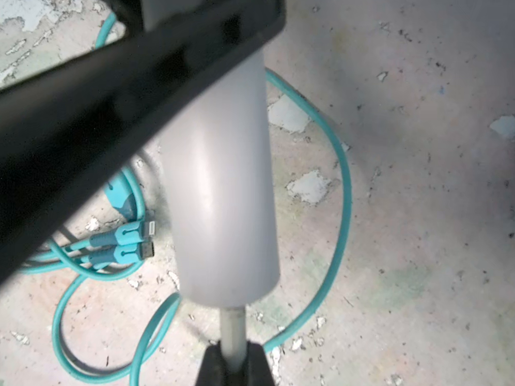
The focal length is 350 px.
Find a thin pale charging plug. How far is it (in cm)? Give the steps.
Location: (232, 329)
Edges: (232, 308), (234, 372)
Size in pixels = sqrt((234 - 232)^2 + (372 - 308)^2) = 64 px
Real size ≈ 1.5 cm
Distance = focal length * real size / size in pixels = 350 * 1.5 / 64 = 8.2 cm
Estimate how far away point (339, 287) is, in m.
0.17
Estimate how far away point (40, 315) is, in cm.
18.8
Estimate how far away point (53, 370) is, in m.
0.19
